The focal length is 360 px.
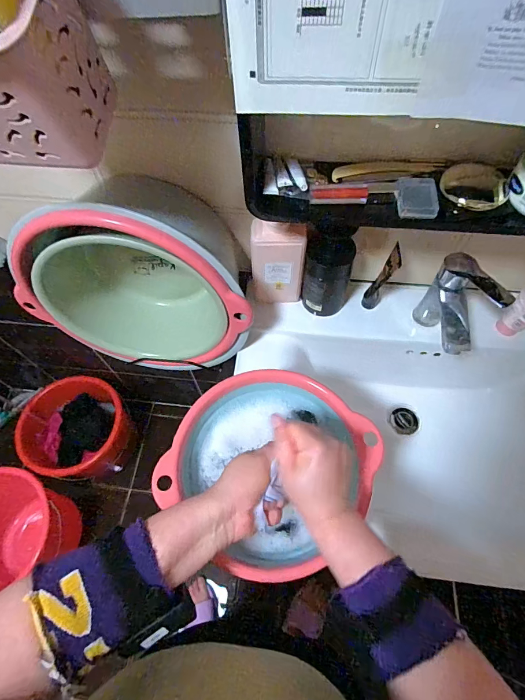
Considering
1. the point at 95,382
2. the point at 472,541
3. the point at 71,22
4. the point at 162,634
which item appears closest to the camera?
the point at 71,22

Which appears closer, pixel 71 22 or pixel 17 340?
pixel 71 22

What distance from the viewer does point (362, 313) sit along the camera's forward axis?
717 millimetres

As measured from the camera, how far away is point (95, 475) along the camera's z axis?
1.235 meters

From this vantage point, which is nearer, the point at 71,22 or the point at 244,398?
the point at 71,22

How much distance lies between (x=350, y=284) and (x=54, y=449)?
3.971ft

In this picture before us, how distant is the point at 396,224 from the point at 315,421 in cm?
30.6

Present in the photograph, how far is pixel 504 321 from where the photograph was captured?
0.660m

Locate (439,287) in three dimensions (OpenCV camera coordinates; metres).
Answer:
(0.293, -0.103, 0.599)

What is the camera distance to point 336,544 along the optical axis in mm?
352

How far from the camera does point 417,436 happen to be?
0.772 meters

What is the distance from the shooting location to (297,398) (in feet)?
1.887

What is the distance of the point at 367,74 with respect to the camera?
29.4 centimetres

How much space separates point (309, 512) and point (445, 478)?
0.508 meters

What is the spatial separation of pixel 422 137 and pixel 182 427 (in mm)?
533

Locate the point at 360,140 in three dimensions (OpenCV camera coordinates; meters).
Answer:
(0.141, -0.302, 0.523)

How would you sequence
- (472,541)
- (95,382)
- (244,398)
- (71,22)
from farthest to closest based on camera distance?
(95,382) > (472,541) > (244,398) > (71,22)

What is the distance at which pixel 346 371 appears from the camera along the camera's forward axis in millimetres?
767

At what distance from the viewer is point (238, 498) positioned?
14.06 inches

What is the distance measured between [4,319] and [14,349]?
1.170 ft

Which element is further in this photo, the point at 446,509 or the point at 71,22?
the point at 446,509

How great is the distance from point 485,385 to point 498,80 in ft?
1.910

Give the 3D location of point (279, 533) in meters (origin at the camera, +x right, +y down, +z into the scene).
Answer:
(0.023, 0.248, 0.490)
